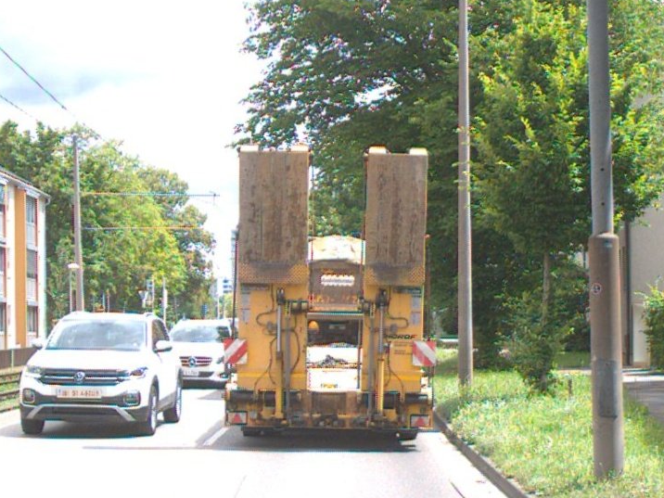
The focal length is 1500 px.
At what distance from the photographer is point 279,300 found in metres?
17.6

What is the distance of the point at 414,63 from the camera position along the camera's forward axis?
43238 millimetres

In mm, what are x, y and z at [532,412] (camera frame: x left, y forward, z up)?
(-2586, 19212, -1998)

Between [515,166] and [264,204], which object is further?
[515,166]

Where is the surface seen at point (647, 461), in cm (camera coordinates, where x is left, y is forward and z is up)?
(-270, 1271, -173)

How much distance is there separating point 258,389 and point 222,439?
77.1 inches

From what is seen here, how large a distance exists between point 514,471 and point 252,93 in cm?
2976

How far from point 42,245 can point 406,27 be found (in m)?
45.5

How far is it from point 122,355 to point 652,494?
1007 centimetres

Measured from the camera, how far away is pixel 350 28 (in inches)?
1565

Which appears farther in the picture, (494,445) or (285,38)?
(285,38)

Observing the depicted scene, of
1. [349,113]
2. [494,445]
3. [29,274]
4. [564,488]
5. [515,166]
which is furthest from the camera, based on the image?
[29,274]

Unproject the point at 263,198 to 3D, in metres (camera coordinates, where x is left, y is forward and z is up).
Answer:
(0.79, 17.47, 0.56)

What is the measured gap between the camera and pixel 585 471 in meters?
12.6

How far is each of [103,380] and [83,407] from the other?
1.36 ft

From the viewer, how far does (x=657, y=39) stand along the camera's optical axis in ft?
132

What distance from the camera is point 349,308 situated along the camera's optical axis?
28564 millimetres

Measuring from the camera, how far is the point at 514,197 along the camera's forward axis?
2273cm

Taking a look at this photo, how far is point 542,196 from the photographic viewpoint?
22148mm

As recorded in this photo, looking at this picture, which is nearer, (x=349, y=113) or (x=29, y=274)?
(x=349, y=113)

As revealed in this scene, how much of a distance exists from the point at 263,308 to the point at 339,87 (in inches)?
882

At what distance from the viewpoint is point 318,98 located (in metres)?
42.9

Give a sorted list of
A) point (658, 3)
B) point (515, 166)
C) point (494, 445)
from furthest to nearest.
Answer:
point (658, 3) → point (515, 166) → point (494, 445)
